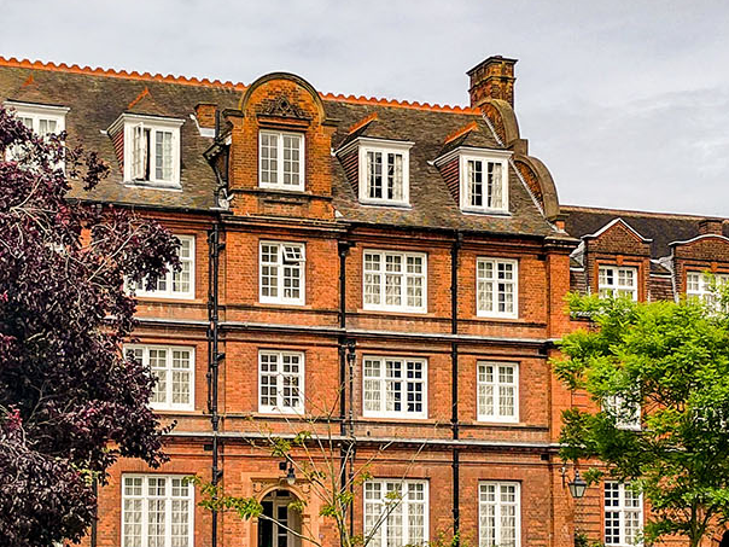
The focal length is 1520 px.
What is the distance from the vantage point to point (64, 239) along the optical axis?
845 inches

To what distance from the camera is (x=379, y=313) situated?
1664 inches

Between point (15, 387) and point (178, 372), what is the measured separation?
18657 mm

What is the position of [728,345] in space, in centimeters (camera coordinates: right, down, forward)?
(629, 126, 2648)

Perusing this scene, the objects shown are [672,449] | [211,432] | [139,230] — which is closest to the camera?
[139,230]

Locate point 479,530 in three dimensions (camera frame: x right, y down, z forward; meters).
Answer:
(3.20, 7.15, 42.29)

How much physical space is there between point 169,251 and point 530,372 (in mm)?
21378

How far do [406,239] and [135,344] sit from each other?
8.38 meters

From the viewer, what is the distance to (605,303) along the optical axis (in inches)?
1083

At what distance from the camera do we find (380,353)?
1660 inches

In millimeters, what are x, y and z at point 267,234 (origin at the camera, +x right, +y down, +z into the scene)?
(-2642, -1044, 41292)

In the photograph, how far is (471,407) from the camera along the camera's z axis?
42.8m

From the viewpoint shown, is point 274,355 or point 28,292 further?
point 274,355

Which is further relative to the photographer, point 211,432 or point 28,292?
point 211,432

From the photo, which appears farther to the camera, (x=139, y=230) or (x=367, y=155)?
(x=367, y=155)

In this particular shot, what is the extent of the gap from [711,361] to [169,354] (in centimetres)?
1756

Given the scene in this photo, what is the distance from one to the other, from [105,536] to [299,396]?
6460 millimetres

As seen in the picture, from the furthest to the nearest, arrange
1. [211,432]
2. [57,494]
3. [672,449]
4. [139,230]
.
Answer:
[211,432] → [672,449] → [139,230] → [57,494]

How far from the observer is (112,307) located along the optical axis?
23346 millimetres

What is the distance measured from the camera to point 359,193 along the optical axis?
4307 cm

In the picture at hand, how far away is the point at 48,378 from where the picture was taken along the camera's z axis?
21357 millimetres

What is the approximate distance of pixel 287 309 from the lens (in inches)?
1622

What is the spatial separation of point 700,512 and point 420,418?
10.9m
